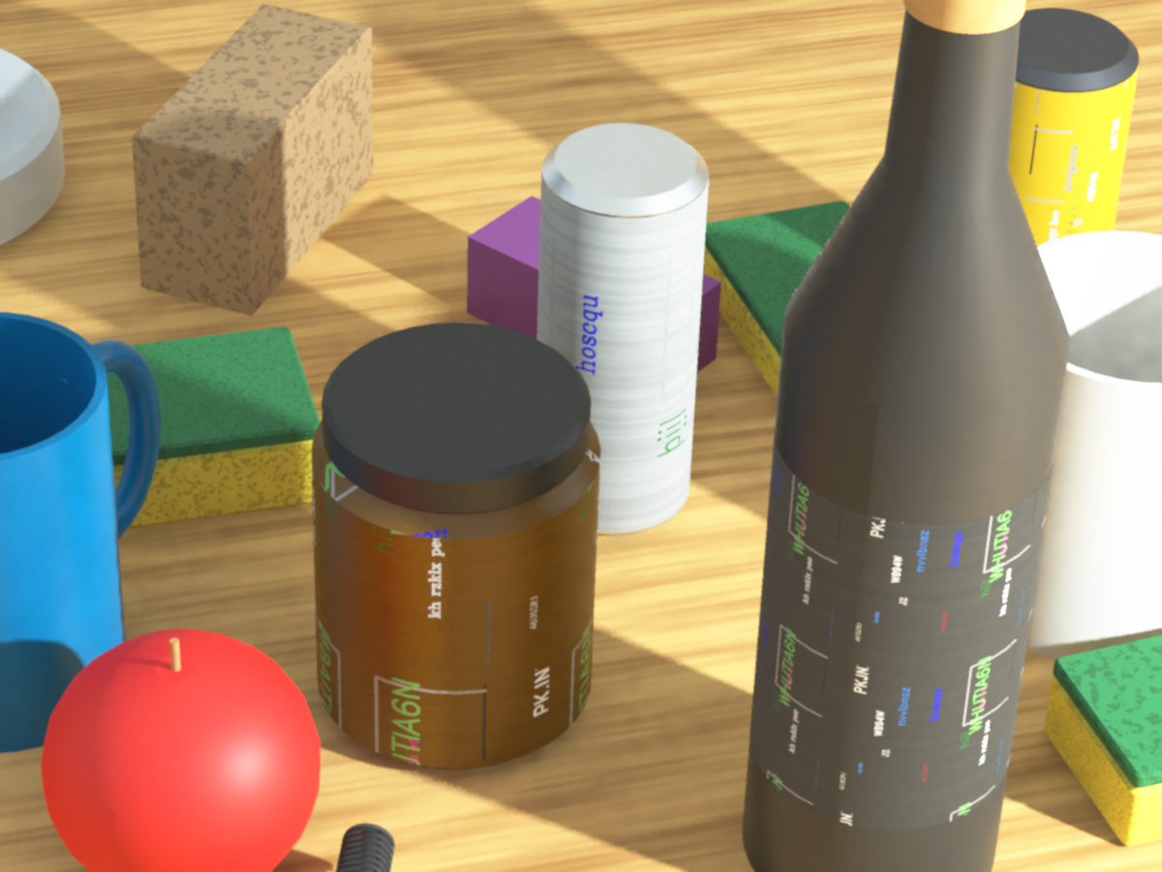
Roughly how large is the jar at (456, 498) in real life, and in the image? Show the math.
Physical span: about 13.5 cm
Opposite edges: (456, 323), (456, 768)
Apparent span = 768 - 323 = 445 px
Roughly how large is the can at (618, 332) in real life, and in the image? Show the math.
Physical span: about 14.0 cm
Opposite edges: (611, 535), (627, 123)
Apparent span = sqrt((627 - 611)^2 + (535 - 123)^2) = 412 px
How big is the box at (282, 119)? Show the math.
Physical span: about 13.0 cm
Opposite edges: (141, 285), (363, 26)
Apparent span = sqrt((363 - 141)^2 + (285 - 26)^2) = 341 px
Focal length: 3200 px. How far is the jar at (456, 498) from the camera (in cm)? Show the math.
Distance = focal length * physical span / apparent span = 3200 * 13.5 / 445 = 97.1 cm
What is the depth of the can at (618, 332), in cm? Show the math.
Distance = focal length * physical span / apparent span = 3200 * 14.0 / 412 = 108.7 cm
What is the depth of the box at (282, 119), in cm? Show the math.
Distance = focal length * physical span / apparent span = 3200 * 13.0 / 341 = 122.0 cm
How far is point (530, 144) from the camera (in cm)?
127.5
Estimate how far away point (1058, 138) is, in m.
1.076
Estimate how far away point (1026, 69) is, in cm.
106.9
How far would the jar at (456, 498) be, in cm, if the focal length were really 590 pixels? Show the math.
Distance = focal length * physical span / apparent span = 590 * 13.5 / 445 = 17.9 cm
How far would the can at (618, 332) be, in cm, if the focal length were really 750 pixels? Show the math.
Distance = focal length * physical span / apparent span = 750 * 14.0 / 412 = 25.5 cm
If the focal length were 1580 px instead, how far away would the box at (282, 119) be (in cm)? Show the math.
Distance = focal length * physical span / apparent span = 1580 * 13.0 / 341 = 60.2 cm
